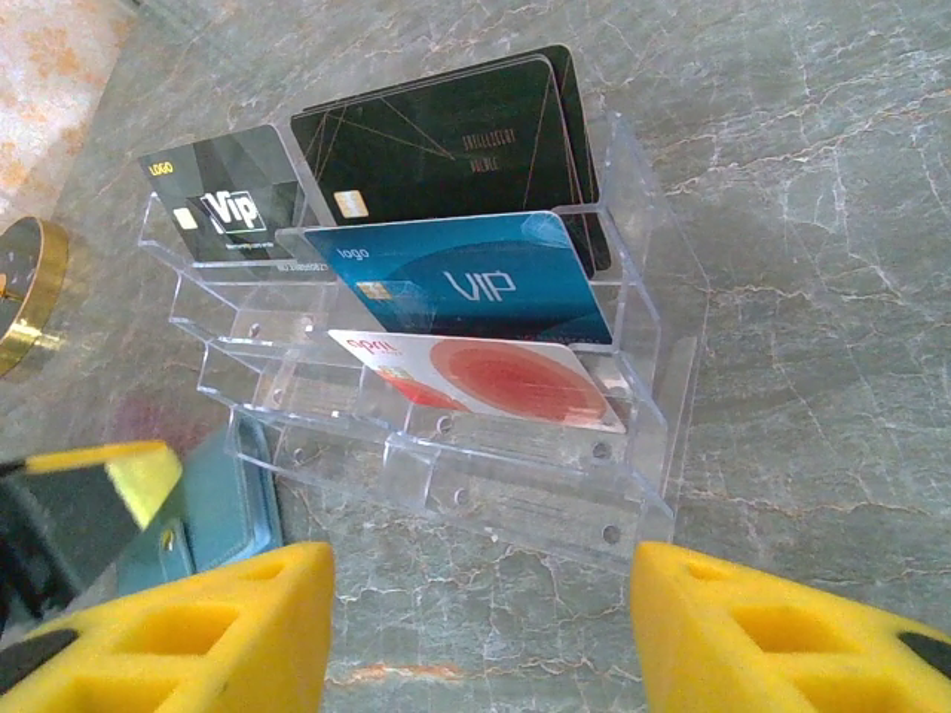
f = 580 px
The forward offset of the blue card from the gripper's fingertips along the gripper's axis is 0.08 meters.
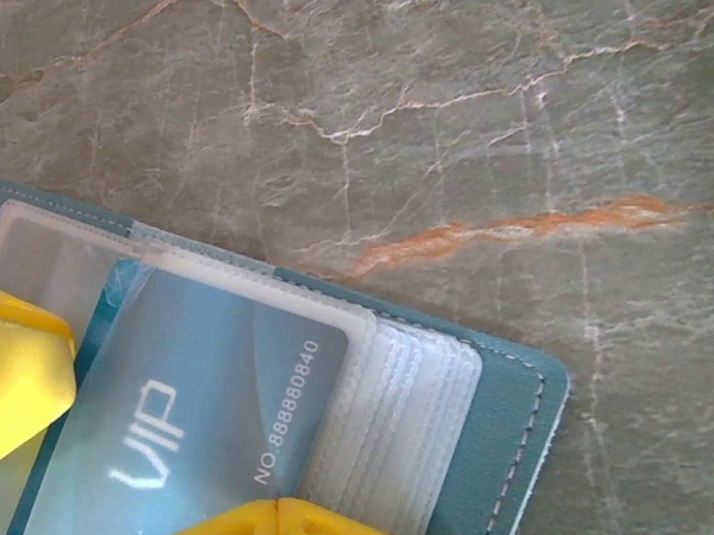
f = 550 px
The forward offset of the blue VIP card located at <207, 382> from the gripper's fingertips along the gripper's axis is 0.02 meters.
